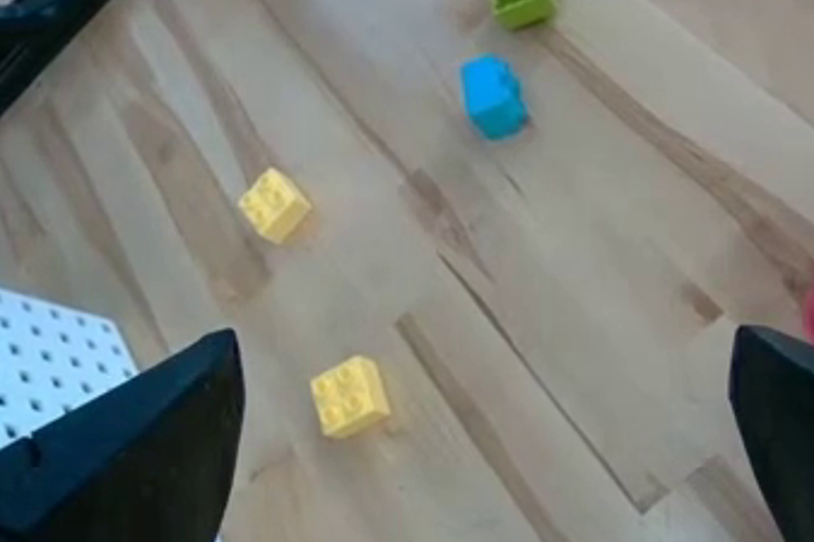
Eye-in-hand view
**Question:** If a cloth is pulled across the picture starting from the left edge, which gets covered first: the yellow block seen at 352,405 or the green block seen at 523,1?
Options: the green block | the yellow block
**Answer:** the yellow block

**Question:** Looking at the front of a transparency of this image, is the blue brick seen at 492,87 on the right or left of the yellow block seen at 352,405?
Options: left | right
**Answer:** right

